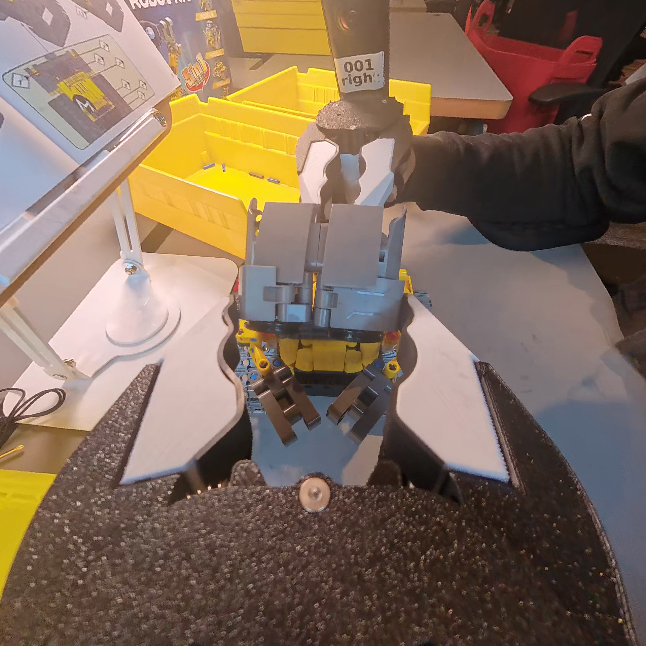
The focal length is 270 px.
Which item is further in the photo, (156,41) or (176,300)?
(156,41)

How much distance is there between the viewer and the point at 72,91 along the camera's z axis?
17.0 cm

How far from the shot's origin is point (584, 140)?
1.002 ft

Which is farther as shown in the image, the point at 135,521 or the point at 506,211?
the point at 506,211

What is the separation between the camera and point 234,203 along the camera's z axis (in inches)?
10.83

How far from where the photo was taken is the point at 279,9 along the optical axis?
0.708 m

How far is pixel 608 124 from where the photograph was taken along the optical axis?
28.5 cm

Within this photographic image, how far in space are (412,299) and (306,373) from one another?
0.078 metres

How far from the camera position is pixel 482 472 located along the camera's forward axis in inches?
2.36

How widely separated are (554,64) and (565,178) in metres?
0.773

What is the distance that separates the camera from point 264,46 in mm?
768

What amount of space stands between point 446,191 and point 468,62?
674 millimetres

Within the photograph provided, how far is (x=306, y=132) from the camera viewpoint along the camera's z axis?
0.239 metres

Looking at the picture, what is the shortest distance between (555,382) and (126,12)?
1.662 ft

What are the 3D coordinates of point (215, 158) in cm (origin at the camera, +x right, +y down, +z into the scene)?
(-20.2, -31.1, 51.1)

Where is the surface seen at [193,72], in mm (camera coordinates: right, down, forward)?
(-233, -450, 487)

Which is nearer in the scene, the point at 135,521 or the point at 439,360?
the point at 135,521

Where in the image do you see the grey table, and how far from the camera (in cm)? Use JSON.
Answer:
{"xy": [524, 367], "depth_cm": 27.1}

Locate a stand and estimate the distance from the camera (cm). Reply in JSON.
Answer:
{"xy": [138, 313], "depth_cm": 30.1}
